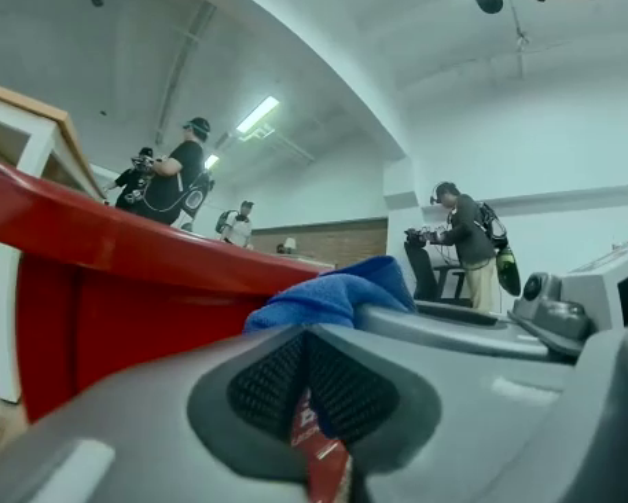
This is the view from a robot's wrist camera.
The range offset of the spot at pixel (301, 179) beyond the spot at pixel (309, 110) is 3 ft.
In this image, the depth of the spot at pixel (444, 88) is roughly 6 ft.
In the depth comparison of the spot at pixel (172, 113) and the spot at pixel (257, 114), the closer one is the spot at pixel (257, 114).
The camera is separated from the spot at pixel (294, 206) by 13 ft.
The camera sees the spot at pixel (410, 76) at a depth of 6 ft.
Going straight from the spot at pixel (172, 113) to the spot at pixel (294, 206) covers 11 ft.
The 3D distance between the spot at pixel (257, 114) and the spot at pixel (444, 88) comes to 9 ft.
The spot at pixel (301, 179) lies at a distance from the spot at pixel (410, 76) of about 8 ft.
